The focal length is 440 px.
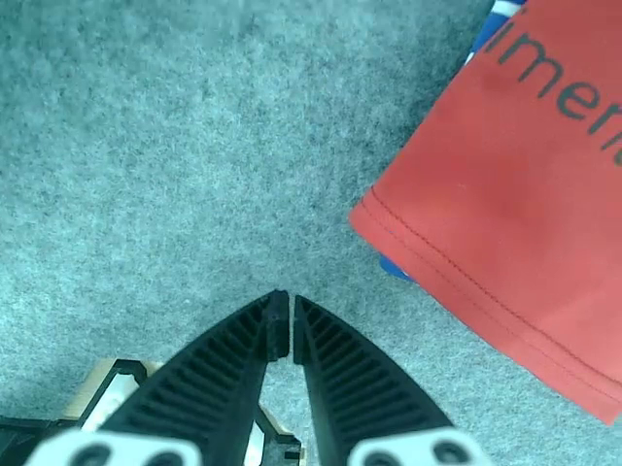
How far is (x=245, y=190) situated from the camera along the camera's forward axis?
0.212m

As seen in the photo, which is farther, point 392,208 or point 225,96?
point 225,96

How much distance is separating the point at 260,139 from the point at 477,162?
97mm

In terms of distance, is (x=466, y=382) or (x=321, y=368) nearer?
(x=321, y=368)

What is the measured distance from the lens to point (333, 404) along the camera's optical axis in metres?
0.090

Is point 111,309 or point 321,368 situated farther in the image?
point 111,309

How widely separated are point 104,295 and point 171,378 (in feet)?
0.549

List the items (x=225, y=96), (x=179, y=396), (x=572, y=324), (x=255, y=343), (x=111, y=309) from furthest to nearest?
(x=111, y=309) → (x=225, y=96) → (x=572, y=324) → (x=255, y=343) → (x=179, y=396)

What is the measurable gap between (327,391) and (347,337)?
0.069 ft

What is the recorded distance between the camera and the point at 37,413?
0.885 feet

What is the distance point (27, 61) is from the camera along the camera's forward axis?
0.189 m

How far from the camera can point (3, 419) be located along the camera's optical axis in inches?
10.65

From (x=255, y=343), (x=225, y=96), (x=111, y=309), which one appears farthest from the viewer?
(x=111, y=309)

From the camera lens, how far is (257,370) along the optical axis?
11.0 centimetres

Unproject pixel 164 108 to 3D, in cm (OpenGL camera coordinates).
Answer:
(-7.0, 5.6, -19.6)

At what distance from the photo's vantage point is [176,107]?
0.196 metres

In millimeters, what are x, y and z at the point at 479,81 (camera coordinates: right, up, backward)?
(54, 52, -150)

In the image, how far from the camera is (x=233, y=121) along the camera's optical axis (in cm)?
19.9

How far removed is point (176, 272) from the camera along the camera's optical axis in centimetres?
23.0

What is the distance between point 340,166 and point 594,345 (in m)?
0.127

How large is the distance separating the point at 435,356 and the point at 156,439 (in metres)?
0.202

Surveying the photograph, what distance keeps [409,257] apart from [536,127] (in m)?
0.063

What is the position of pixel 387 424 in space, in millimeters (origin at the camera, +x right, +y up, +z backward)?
(13, -36, -84)
